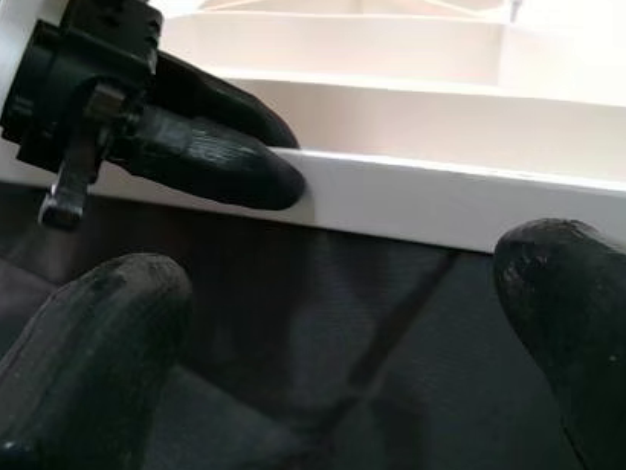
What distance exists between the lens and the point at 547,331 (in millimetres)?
88

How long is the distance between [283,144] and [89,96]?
0.232 ft

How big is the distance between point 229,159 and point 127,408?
5.12 inches

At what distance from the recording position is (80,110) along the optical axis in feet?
0.592

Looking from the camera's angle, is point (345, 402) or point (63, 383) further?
point (345, 402)

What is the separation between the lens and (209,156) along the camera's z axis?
193mm

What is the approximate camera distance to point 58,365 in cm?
6.6

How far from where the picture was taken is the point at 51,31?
6.84 inches

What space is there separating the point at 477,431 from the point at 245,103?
0.133 meters

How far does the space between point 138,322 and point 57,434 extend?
20 millimetres

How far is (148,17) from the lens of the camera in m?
0.195

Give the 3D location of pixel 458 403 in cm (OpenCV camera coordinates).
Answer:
(4.6, 5.3, 20.0)

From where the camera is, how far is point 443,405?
0.201m

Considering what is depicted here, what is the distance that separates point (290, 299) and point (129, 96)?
0.091 meters

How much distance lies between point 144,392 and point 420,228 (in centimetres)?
15.4

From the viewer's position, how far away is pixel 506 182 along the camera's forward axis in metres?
0.189

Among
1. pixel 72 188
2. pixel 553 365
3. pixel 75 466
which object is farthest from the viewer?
pixel 72 188

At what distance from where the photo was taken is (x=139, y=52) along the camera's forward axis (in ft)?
0.604

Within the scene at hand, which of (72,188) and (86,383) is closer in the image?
(86,383)

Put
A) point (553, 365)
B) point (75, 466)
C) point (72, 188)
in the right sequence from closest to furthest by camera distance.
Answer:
point (75, 466) → point (553, 365) → point (72, 188)

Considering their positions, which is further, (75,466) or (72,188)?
(72,188)

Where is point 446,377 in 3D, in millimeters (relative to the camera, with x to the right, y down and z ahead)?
(43, 46, 205)

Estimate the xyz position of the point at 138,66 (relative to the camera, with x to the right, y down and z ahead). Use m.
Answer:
(-0.053, -0.051, 0.183)
